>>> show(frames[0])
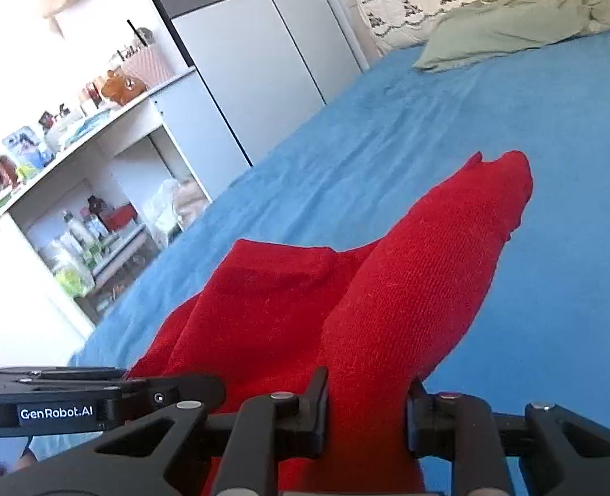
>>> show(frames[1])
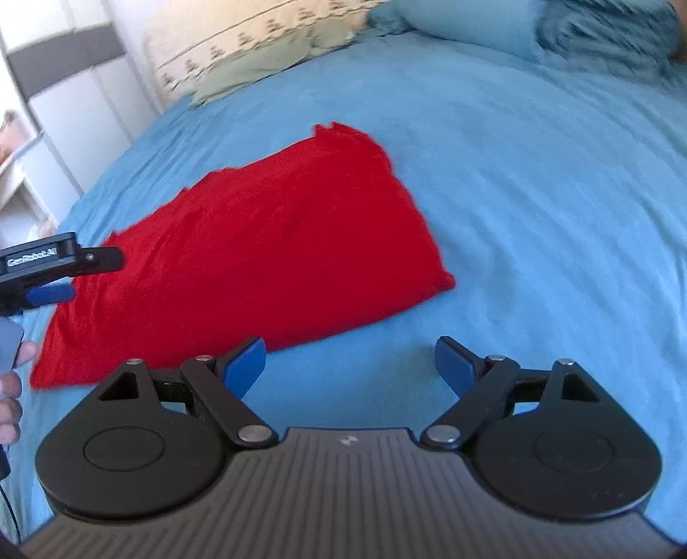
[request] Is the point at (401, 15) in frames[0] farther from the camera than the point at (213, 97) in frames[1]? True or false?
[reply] true
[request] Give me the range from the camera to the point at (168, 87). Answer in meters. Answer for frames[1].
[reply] about 1.25 meters
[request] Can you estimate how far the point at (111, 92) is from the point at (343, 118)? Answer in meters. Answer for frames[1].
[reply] about 1.36 meters
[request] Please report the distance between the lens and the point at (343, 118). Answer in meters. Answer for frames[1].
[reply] about 0.43 meters
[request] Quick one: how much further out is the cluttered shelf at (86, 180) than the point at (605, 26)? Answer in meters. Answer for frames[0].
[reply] about 0.55 meters
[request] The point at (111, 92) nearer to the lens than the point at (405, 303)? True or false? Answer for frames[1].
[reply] false
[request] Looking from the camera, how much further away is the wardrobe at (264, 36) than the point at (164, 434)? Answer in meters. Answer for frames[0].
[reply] about 1.18 meters
